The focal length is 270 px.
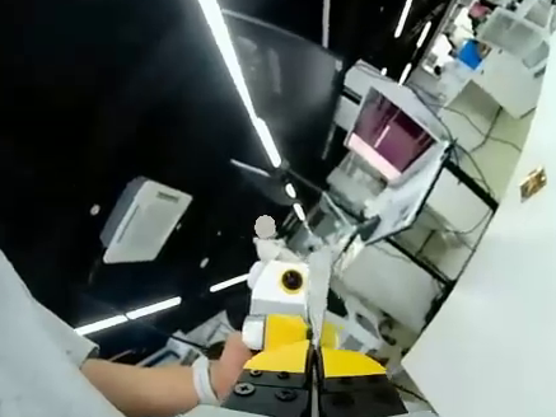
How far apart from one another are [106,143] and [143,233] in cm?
101.5

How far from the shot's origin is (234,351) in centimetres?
26.3

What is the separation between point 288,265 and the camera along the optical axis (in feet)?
0.912

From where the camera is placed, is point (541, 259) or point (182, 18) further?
point (182, 18)

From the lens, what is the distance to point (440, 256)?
199.1 cm

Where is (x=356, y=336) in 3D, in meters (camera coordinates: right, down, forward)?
(0.379, 0.640, 1.194)

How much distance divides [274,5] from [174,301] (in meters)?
4.530

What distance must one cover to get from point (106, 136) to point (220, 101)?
124.2cm

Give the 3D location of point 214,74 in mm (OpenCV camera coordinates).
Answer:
(-641, -1273, 2298)

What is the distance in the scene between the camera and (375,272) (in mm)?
1623

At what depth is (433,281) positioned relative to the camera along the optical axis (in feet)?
5.102

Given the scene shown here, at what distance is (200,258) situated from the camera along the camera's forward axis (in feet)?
14.267

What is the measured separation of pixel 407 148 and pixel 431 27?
5.876 meters

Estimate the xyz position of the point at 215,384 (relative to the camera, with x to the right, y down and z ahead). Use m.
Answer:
(-0.086, 0.216, 0.277)

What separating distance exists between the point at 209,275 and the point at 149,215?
2.778 m

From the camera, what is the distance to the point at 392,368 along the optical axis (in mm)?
1331

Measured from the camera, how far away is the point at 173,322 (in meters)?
4.658

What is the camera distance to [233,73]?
2.248 meters

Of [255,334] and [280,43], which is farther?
[280,43]

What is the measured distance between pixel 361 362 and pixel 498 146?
3.241 metres

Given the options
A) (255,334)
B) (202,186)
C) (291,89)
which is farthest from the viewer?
(202,186)

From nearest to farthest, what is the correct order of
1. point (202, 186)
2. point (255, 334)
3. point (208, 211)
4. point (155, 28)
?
point (255, 334), point (155, 28), point (202, 186), point (208, 211)
